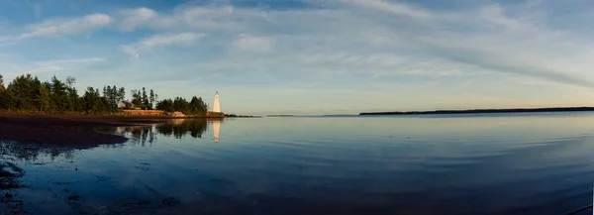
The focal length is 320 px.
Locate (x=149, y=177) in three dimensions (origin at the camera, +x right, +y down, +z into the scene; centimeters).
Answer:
(-674, 322, 1459)

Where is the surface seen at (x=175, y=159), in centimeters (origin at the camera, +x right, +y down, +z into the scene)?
(-787, 334, 2067)

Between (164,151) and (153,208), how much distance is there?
15886 mm

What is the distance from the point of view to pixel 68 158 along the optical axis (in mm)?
19000

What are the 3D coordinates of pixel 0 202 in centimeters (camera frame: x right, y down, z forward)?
(-885, 284, 951)

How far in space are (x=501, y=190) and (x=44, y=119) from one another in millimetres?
76920

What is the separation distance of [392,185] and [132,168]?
13.0 metres

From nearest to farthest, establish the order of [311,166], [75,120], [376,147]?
[311,166] < [376,147] < [75,120]

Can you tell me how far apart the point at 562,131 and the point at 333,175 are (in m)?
44.5

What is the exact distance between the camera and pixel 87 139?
29.4 m

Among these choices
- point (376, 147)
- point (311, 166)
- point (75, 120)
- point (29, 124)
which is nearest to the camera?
point (311, 166)

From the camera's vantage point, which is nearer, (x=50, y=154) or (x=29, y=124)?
(x=50, y=154)

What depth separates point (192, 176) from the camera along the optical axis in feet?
49.1

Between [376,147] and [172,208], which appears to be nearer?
[172,208]

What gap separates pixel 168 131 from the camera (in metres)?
50.2

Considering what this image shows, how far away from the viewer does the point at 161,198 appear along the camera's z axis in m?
11.1

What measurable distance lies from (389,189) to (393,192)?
0.48 meters

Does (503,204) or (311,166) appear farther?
(311,166)

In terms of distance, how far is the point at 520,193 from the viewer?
39.8ft

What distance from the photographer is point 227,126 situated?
76625 millimetres

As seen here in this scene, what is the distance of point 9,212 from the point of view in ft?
28.8

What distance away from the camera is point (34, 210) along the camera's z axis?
9109 mm

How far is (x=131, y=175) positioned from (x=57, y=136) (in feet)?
67.9
